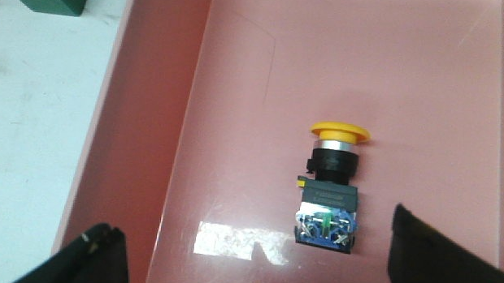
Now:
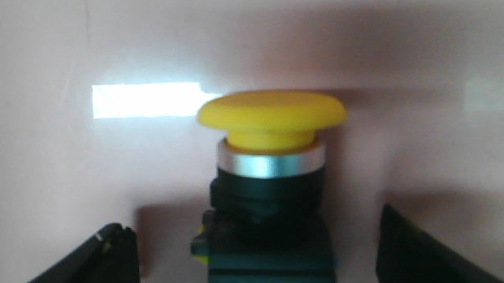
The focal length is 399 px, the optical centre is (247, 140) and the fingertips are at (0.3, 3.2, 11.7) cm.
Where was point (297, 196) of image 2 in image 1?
[346, 160]
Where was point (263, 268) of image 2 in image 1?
[327, 188]
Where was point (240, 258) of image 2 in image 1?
[318, 182]
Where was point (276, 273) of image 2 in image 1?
[333, 191]
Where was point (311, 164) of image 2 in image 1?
[354, 150]
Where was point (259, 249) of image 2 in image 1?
[326, 181]
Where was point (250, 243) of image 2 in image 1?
[323, 179]
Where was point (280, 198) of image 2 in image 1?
[340, 158]
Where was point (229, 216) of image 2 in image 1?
[315, 169]
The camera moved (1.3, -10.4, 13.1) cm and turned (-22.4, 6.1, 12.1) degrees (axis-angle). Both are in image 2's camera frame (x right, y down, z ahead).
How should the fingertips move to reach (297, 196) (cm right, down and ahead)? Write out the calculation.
Same point in image 1: (346, 160)
Lens distortion: small
Without the rotation = (346, 160) rotated by (22.4, -6.1, -12.1) degrees = (292, -18)
Parallax in y = -18 - 196 = -214 px
Pixels from centre = -18 - 140 = -158 px
Depth = (focal length * move down - pixels from centre * move ahead) / parallax = (399 * (-10.4) - (-158) * 13.1) / (-214) = (-4149.6 - (-2069.8)) / (-214) = -2079.8 / (-214) = 9.7 cm
Right of the camera = (x - centre x) * depth / focal length = (297 - 247) * 9.7 / 399 = 1.2 cm
Down from the camera = (y - centre y) * depth / focal length = (196 - 140) * 9.7 / 399 = 1.4 cm
From the fingertips = (right, down, depth) - fingertips = (1.2, 1.4, 9.7) - (0.3, 3.2, 11.7) = (0.9, -1.8, -2.0) cm
If I closed now, would that point be between the fingertips? no
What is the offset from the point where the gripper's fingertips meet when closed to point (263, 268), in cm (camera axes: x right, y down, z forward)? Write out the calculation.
Same point in image 1: (327, 188)
Lens distortion: small
Without the rotation = (327, 188) rotated by (22.4, -6.1, -12.1) degrees = (277, 17)
Parallax in y = 17 - 268 = -251 px
Pixels from centre = 17 - 140 = -123 px
Depth = (focal length * move down - pixels from centre * move ahead) / parallax = (399 * (-10.4) - (-123) * 13.1) / (-251) = (-4149.6 - (-1611.3)) / (-251) = -2538.3 / (-251) = 10.1 cm
Right of the camera = (x - centre x) * depth / focal length = (263 - 247) * 10.1 / 399 = 0.4 cm
Down from the camera = (y - centre y) * depth / focal length = (268 - 140) * 10.1 / 399 = 3.2 cm
From the fingertips = (right, down, depth) - fingertips = (0.4, 3.2, 10.1) - (0.3, 3.2, 11.7) = (0.1, 0.0, -1.6) cm
If I closed now, would that point be between the fingertips? yes
